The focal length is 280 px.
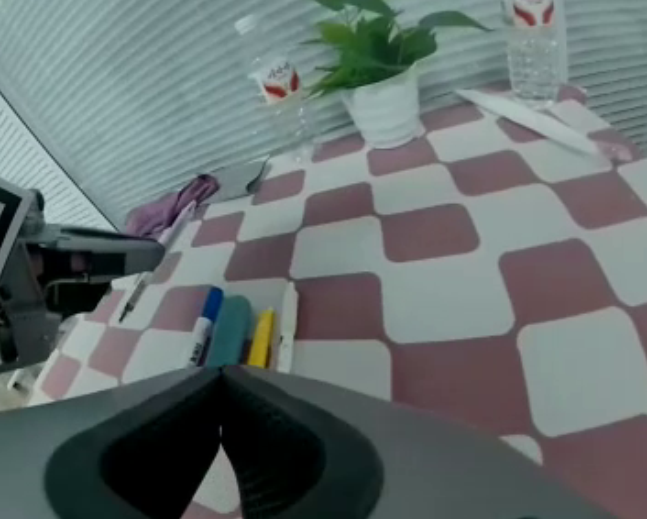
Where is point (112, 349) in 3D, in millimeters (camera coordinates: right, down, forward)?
(-255, 124, 276)

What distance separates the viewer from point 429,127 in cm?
38.4

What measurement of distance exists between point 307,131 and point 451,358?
354 mm

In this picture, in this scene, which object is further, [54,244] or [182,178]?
[182,178]

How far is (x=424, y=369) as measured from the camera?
7.61 inches

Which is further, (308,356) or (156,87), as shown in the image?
(156,87)

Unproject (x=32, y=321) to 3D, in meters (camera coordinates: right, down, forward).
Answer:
(-0.200, 0.053, 0.125)

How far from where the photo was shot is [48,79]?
329 millimetres

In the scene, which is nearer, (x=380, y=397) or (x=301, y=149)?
(x=380, y=397)

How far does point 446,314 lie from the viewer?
21.4 cm

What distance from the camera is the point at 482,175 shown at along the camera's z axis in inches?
11.57

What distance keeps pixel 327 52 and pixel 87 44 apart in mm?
468

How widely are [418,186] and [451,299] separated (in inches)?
5.76

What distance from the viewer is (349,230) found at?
0.304 meters

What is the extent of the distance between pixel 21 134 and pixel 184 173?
49.6 centimetres

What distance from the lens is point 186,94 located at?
0.424 meters

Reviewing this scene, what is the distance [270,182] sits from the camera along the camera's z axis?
42.7cm

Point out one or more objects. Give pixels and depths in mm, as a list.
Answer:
- blue marker (198,329): 249 mm
